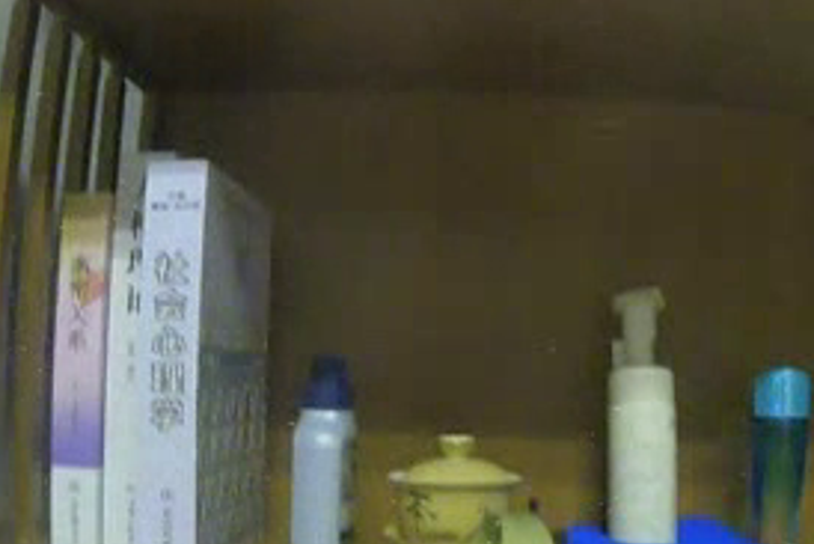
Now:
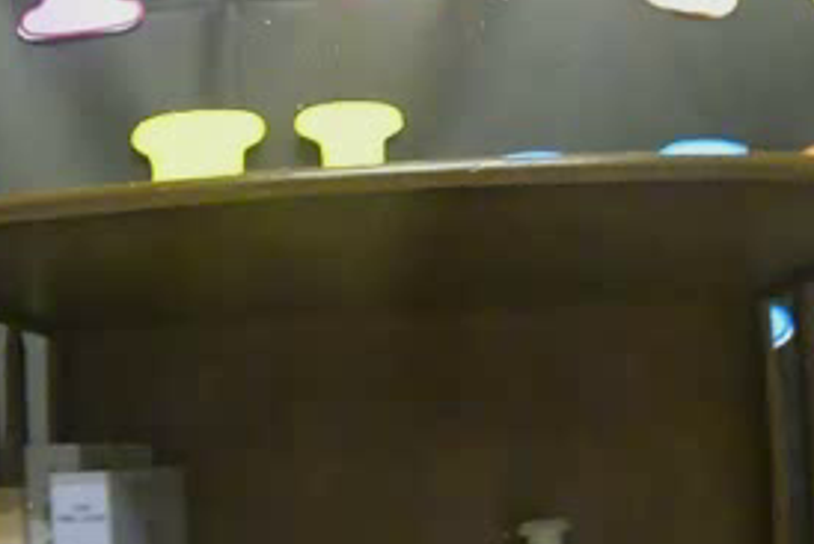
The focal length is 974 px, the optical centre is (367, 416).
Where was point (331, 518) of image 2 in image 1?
[418, 293]
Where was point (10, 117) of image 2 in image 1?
out of view
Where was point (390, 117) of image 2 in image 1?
out of view
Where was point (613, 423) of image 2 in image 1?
[712, 223]
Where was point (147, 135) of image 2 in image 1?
out of view
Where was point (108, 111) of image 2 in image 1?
out of view
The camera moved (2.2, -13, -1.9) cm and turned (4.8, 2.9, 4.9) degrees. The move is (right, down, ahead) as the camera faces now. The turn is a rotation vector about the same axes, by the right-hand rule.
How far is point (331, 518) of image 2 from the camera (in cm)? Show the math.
Same point in image 1: (418, 293)
Lens distortion: too large to triangulate
Depth by eye ~ 70.8 cm
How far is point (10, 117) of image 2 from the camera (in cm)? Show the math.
Same point in image 1: out of view, so can't triangulate
Depth by eye ~ 123.6 cm
